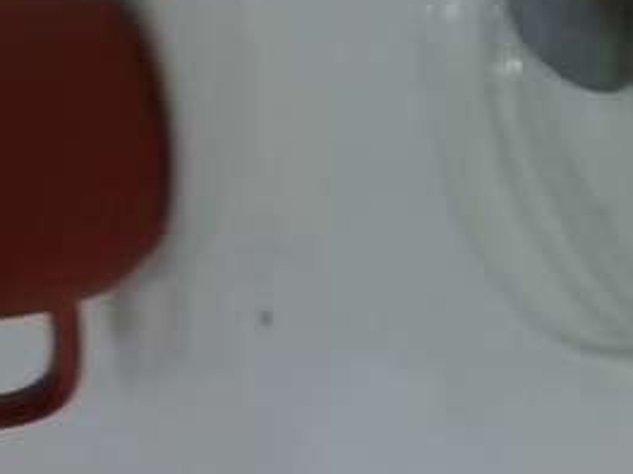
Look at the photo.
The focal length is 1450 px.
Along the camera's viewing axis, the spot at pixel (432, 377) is 0.28 meters out.
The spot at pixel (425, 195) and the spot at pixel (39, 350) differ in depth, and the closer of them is the spot at pixel (425, 195).
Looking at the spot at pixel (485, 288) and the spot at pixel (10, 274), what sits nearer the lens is the spot at pixel (485, 288).
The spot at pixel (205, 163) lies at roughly 0.36 meters from the camera.
